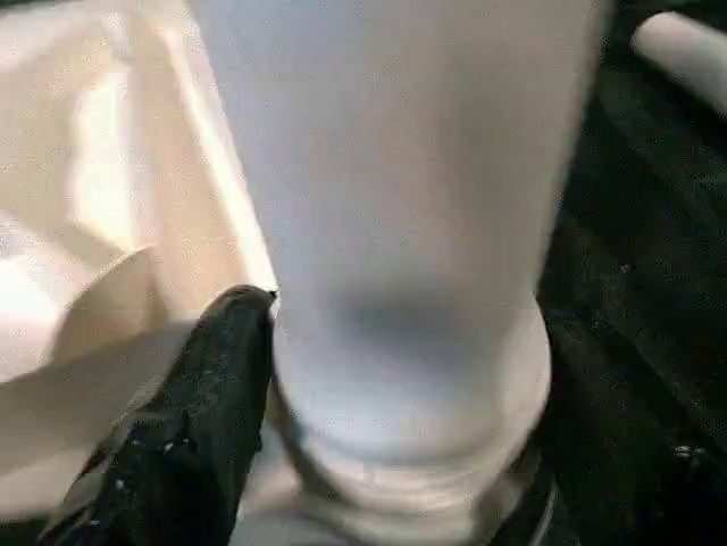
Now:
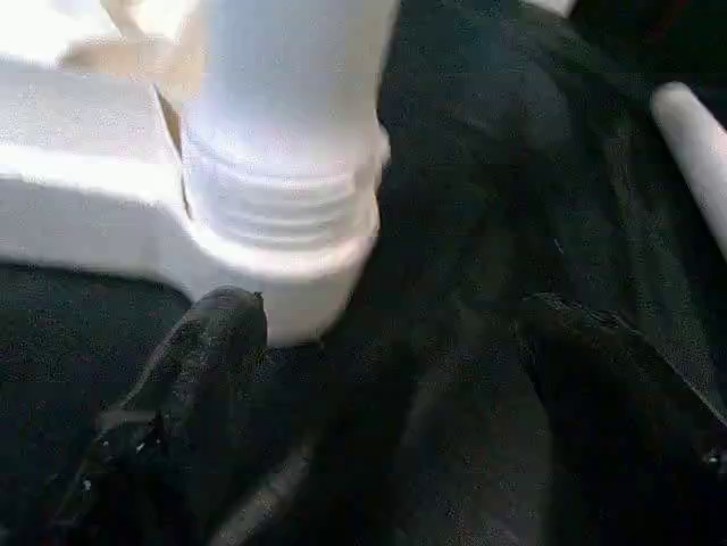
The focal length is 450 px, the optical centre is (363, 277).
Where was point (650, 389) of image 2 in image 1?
on the gripper
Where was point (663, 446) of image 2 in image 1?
on the gripper
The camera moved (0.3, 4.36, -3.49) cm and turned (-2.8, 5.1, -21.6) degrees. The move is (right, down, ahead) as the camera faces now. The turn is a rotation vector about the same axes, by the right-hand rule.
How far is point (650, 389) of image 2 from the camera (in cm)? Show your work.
In image 1: it moves with the camera, so can't triangulate
Depth by eye ≈ 7.0 cm
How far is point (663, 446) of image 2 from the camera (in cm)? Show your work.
In image 1: it moves with the camera, so can't triangulate
Depth by eye ≈ 6.5 cm
